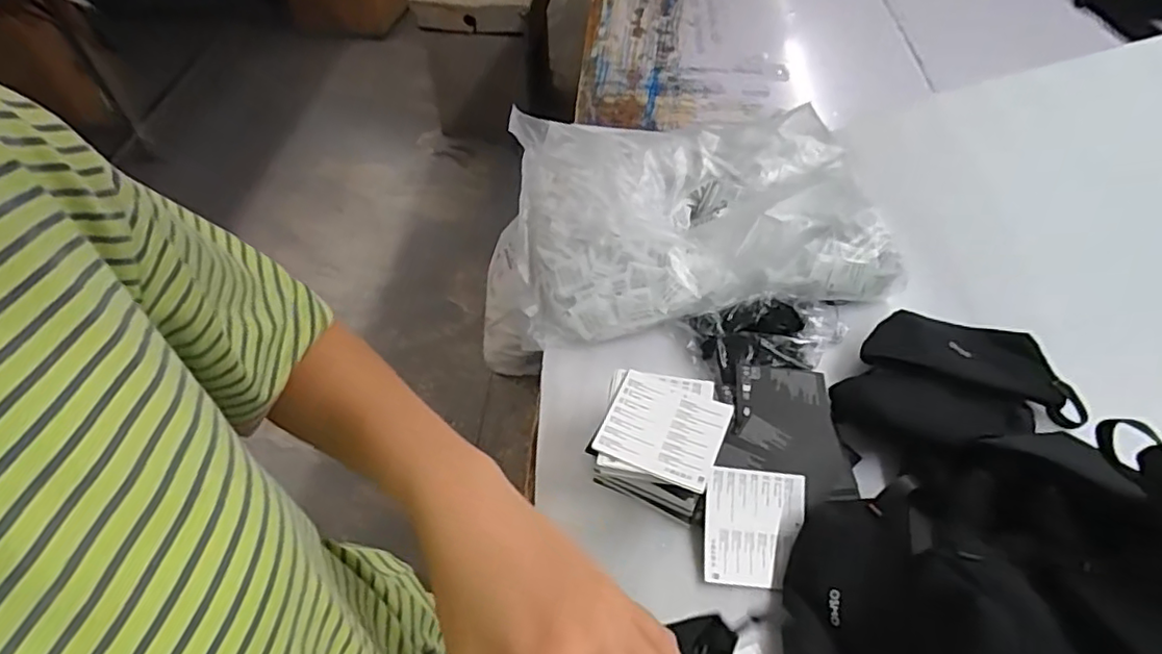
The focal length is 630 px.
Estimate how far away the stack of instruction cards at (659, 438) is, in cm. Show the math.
Edges: (707, 380), (664, 513)
Physical span ≈ 12.9 cm
Span in pixels = √((707 - 664)² + (513 - 380)²) = 140 px
Distance from the camera = focal length × physical span / span in pixels = 630 × 12.9 / 140 = 58.0 cm
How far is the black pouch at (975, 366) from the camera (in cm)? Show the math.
Edges: (863, 341), (1088, 416)
Physical span ≈ 25.0 cm
Span in pixels = √((1088 - 863)² + (416 - 341)²) = 237 px
Distance from the camera = focal length × physical span / span in pixels = 630 × 25.0 / 237 = 66.5 cm
